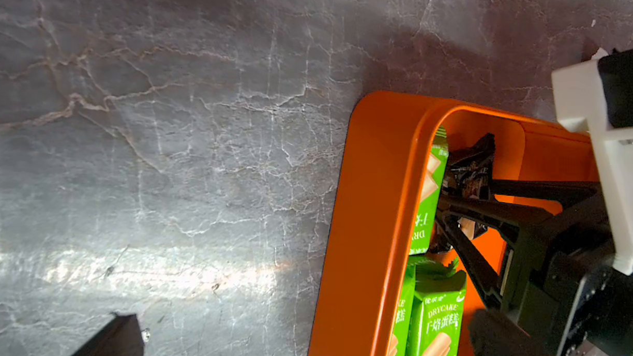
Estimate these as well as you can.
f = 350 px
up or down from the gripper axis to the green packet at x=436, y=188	down
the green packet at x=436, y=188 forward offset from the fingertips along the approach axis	108 millimetres
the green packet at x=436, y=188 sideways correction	76 millimetres right
